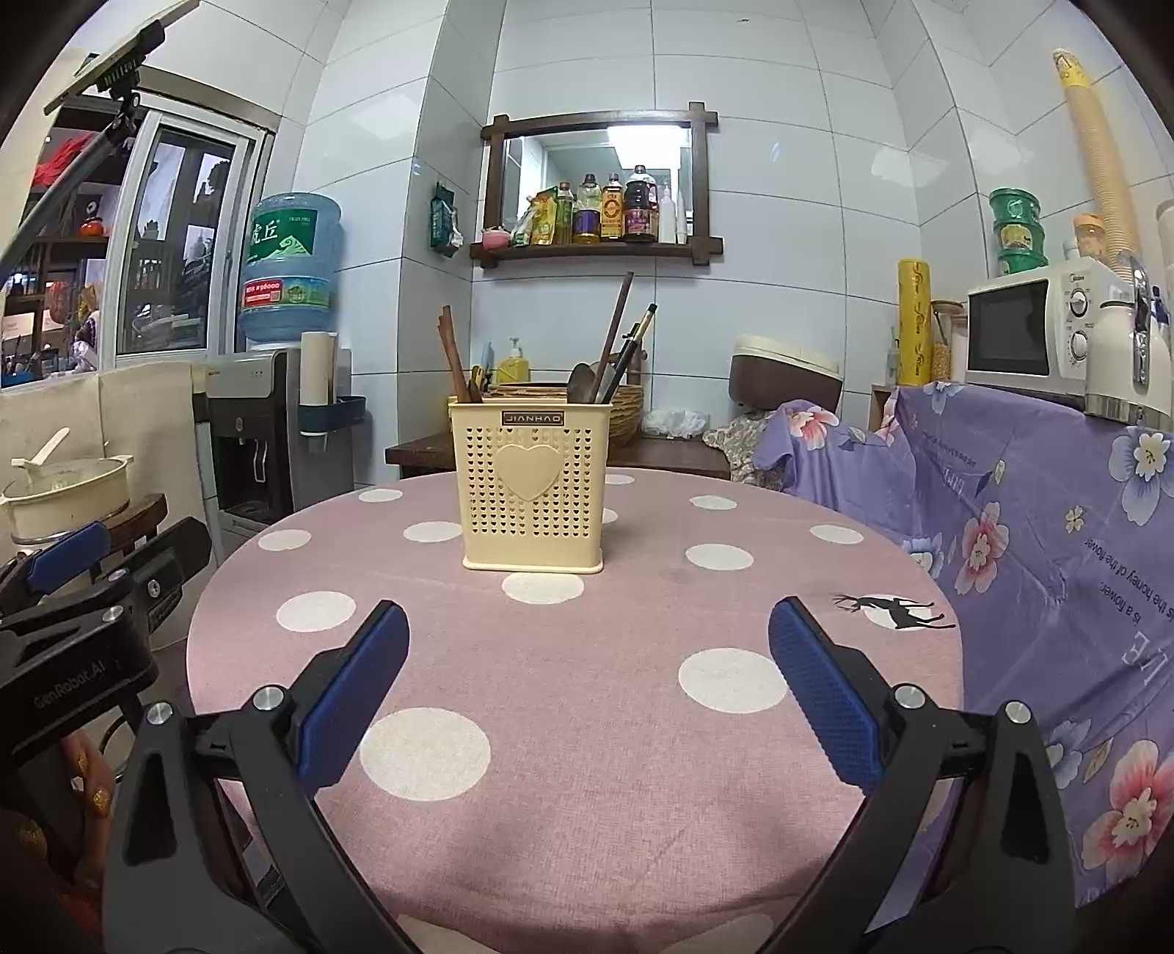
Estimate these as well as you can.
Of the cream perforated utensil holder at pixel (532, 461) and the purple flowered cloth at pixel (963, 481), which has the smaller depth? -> the cream perforated utensil holder
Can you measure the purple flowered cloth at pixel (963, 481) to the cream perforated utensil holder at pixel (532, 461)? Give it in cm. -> ~80.8 centimeters
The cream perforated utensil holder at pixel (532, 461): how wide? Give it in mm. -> ~129 millimeters
